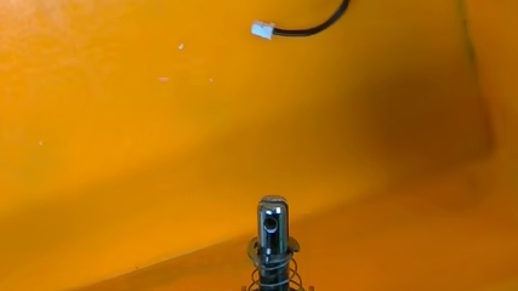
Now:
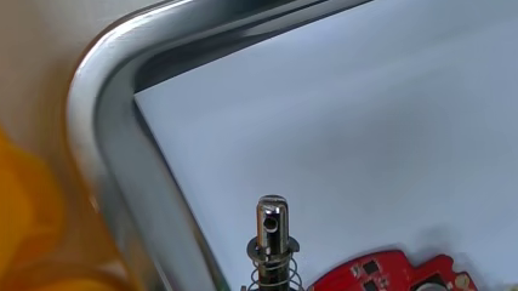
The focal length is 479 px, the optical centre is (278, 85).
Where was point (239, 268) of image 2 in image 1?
out of view
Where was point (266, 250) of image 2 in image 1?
moved
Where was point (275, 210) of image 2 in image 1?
moved
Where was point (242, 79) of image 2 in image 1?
out of view
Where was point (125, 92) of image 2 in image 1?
out of view
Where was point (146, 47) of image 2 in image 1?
out of view
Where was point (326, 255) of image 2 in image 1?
out of view
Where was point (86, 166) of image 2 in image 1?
out of view
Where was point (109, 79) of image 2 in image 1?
out of view
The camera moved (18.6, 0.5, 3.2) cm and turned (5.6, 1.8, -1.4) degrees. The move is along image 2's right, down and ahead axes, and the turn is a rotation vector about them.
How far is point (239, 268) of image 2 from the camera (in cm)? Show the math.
Match in image 1: out of view, so can't triangulate
Depth: about 19.6 cm
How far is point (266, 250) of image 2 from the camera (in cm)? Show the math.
Match in image 1: it moved, so can't triangulate
Depth: about 9.5 cm
